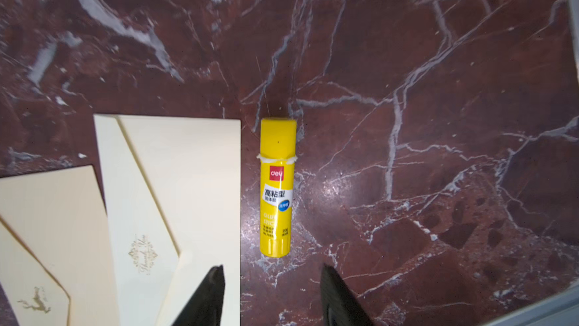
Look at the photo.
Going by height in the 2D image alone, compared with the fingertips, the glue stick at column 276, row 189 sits higher.
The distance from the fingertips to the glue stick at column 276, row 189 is 6.9 cm.
